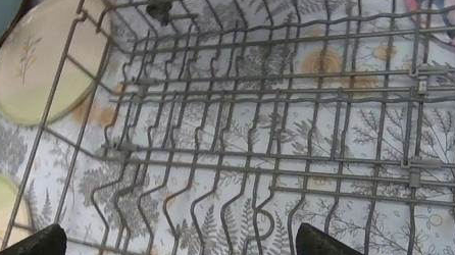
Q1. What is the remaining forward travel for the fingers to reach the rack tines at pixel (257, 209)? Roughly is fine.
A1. 140 millimetres

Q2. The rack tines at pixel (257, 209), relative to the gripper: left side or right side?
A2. right

